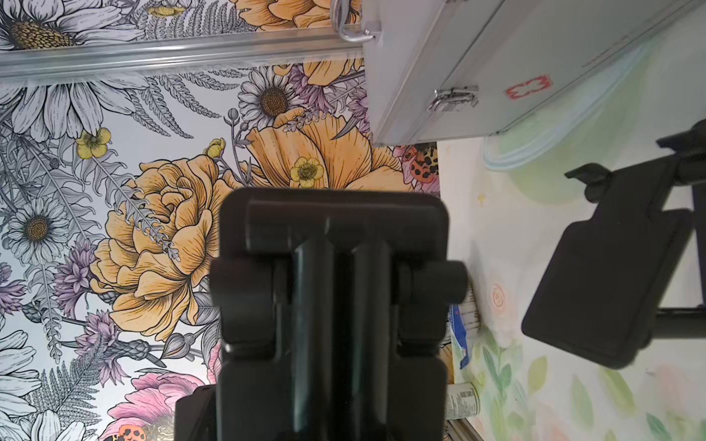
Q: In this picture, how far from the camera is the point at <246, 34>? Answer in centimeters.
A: The point at <246, 34> sits about 63.6 centimeters away.
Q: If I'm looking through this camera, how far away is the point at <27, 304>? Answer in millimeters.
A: The point at <27, 304> sits about 630 millimeters away.
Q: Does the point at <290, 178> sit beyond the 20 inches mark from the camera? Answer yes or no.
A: yes
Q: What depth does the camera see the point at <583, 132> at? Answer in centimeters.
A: It's about 30.6 centimeters away.
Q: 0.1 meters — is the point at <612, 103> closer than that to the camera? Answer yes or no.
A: no
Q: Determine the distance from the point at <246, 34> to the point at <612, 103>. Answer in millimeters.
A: That's roughly 582 millimeters.
